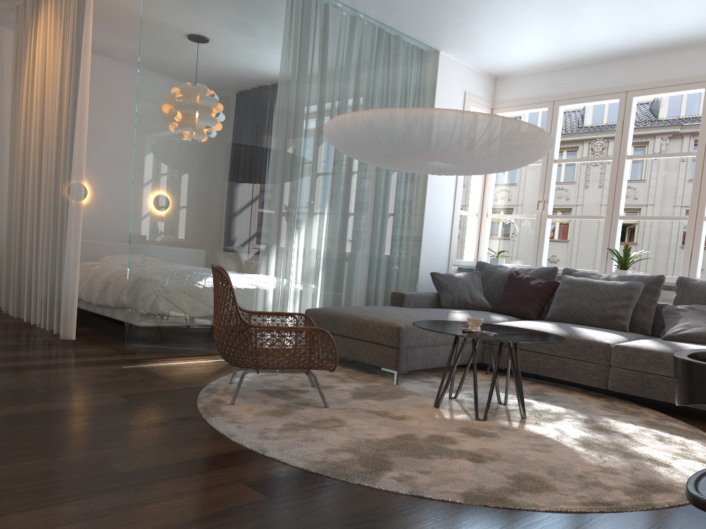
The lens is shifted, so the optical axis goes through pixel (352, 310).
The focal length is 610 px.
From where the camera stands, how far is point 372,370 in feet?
14.6

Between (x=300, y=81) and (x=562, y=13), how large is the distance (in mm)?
2052

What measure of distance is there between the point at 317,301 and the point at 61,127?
2.38 m

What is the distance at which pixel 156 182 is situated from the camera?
12.7 ft

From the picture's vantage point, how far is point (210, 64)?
405cm

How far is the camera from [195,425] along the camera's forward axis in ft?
9.10

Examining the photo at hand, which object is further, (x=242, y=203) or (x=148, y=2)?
(x=242, y=203)

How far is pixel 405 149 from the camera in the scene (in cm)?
355

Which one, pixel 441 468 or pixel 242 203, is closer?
pixel 441 468

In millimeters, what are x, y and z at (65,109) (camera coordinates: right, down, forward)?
(-2112, -1476, 4484)

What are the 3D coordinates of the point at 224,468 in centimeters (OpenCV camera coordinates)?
(-48, 59, 227)

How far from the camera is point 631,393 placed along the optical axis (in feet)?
12.7

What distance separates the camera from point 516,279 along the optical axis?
5303 millimetres

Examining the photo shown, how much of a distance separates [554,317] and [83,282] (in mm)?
3912

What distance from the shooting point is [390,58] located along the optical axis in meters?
5.22

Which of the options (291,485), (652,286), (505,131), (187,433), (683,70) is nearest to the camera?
(291,485)

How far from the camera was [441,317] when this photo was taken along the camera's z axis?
449 cm

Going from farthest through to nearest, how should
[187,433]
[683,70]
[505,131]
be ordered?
[683,70], [505,131], [187,433]

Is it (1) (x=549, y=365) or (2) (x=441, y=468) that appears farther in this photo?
(1) (x=549, y=365)

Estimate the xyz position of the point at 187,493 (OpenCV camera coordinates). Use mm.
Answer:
(-545, 605, 2011)

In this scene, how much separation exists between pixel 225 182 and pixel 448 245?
2643 millimetres

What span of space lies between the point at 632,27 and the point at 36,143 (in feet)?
15.9

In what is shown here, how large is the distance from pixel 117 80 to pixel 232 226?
3704 mm
